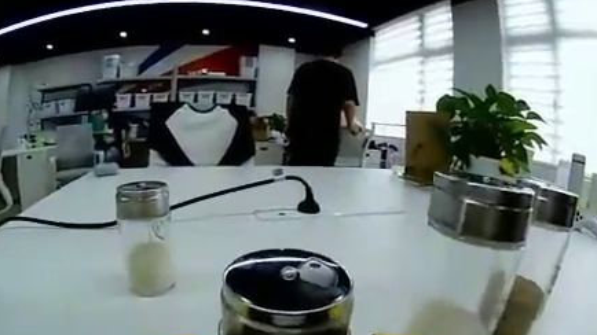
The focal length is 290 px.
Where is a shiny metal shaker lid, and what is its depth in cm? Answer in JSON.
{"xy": [286, 298], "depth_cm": 7.9}
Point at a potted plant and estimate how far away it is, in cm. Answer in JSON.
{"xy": [494, 140], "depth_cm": 68.6}
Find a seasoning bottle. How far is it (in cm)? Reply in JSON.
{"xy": [139, 201], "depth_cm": 19.0}
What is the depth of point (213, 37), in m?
4.41
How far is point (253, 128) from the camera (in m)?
2.83
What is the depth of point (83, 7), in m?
2.22
